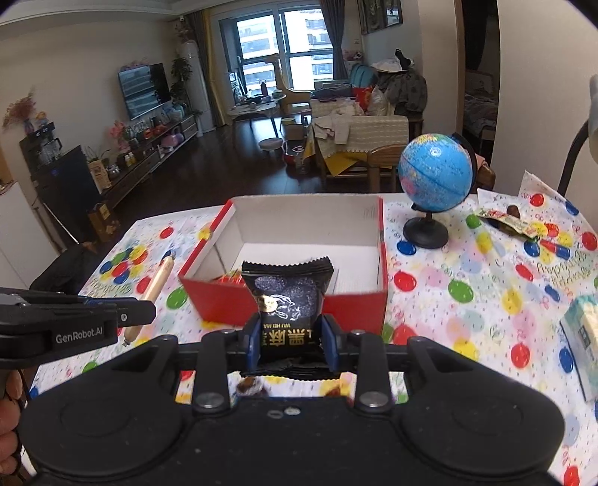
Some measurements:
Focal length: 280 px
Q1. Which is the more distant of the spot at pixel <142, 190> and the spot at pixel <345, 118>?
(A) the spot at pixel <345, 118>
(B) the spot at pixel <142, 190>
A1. B

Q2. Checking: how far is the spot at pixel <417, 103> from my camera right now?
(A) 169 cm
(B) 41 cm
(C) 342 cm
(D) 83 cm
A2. A

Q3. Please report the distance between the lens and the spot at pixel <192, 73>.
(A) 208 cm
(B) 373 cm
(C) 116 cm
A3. B

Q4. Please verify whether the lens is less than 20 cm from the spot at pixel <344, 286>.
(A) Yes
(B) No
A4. B

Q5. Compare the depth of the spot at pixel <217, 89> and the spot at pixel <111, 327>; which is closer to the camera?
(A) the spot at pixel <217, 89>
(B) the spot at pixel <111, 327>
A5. B

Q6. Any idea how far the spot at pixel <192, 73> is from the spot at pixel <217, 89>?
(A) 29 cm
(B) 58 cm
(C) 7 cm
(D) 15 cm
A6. B

